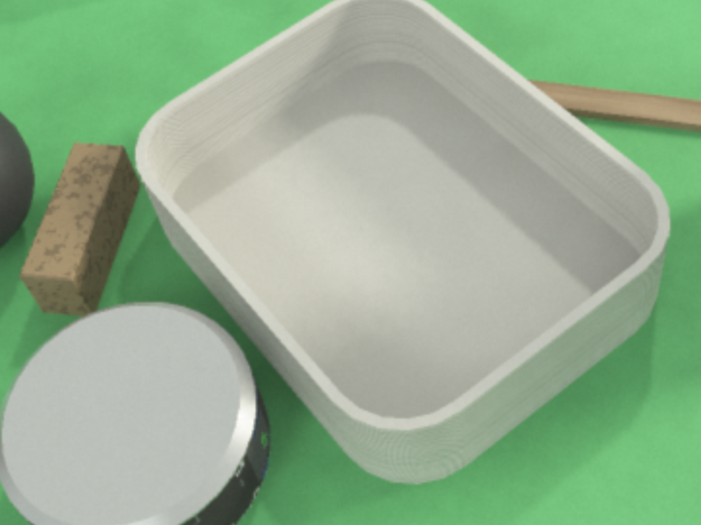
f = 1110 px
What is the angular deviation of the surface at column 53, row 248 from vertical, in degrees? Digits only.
90

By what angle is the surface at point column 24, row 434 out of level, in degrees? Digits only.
0

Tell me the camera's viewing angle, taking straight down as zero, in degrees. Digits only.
35

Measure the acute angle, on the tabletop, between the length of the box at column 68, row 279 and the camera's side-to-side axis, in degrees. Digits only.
80

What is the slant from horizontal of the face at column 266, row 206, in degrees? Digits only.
0

